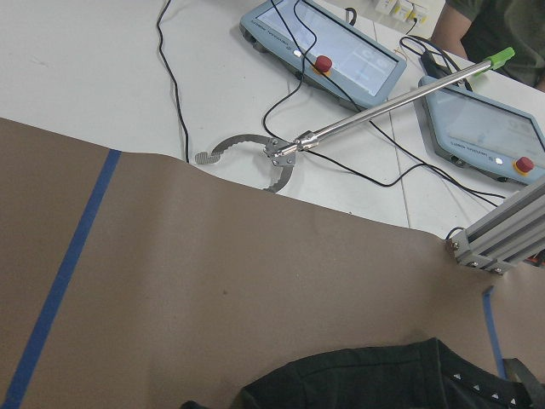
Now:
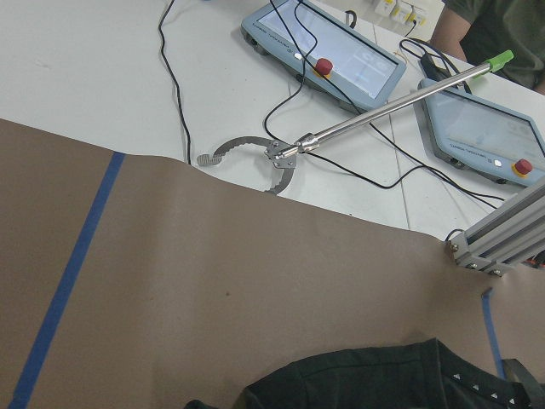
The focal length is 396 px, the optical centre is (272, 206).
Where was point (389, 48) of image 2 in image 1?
[389, 45]
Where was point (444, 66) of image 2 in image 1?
[444, 64]
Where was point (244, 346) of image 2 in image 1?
[242, 346]
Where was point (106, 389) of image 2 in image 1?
[100, 390]
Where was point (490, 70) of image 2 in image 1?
[490, 67]
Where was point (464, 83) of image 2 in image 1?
[465, 80]
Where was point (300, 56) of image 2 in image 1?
[299, 54]
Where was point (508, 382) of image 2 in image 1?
[509, 382]
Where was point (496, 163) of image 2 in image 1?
[498, 161]
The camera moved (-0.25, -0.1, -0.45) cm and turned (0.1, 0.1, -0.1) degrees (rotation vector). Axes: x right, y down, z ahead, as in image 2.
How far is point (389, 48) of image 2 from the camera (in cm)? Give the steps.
Same point in image 1: (389, 45)
Lens distortion: small
With the camera's turn undone = (389, 45) rotated by (-0.1, -0.1, 0.1) degrees = (388, 46)
Parallax in y = 46 - 48 = -2 px, too small to triangulate
Estimated depth: about 92.1 cm
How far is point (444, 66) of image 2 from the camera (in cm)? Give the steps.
Same point in image 1: (444, 64)
Lens distortion: small
With the camera's turn undone = (444, 64) rotated by (-0.1, -0.1, 0.1) degrees = (443, 65)
Parallax in x = 443 - 444 = -1 px, too small to triangulate
Estimated depth: about 93.0 cm
